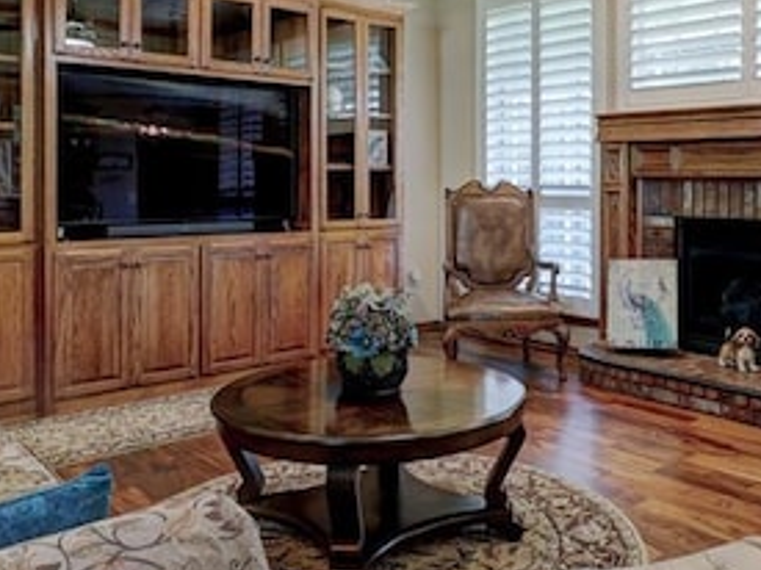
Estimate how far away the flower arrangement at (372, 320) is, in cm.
280.7
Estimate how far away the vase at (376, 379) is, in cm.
280.3
